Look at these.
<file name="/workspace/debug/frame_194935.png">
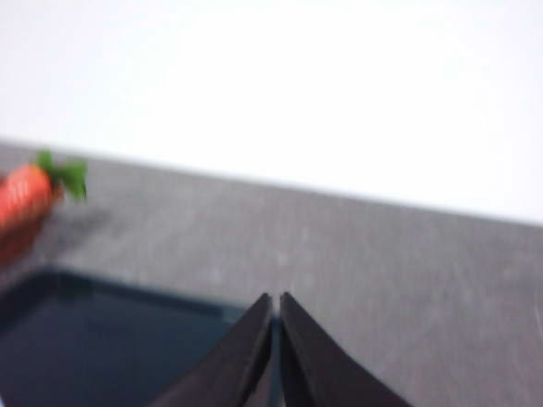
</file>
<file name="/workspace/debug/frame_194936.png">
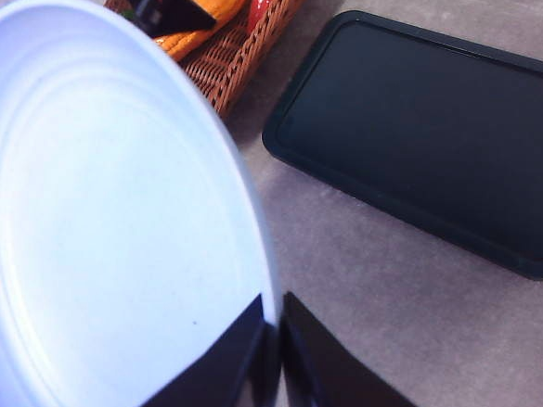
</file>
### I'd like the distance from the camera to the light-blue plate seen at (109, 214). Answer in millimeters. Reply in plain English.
Looks like 169 mm.

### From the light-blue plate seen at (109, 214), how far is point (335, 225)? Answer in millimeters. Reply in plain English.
Around 218 mm, point to point.

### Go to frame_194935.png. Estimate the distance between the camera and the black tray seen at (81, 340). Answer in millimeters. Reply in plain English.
343 mm or so.

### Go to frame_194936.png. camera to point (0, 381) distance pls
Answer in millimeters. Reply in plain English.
The depth is 198 mm.

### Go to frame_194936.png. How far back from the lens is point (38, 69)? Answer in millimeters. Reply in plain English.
Maybe 165 mm.

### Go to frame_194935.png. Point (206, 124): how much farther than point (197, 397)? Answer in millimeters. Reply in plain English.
694 mm more distance.

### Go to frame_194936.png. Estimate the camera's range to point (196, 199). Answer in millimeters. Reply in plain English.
Roughly 145 mm.

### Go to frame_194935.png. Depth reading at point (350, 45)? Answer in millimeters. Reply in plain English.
Maybe 658 mm.

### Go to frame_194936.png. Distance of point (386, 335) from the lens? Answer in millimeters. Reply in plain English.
I'd say 311 mm.

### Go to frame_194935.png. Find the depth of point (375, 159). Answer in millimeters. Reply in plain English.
Roughly 719 mm.

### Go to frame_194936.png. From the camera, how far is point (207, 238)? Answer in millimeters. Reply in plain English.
Somewhere near 145 mm.

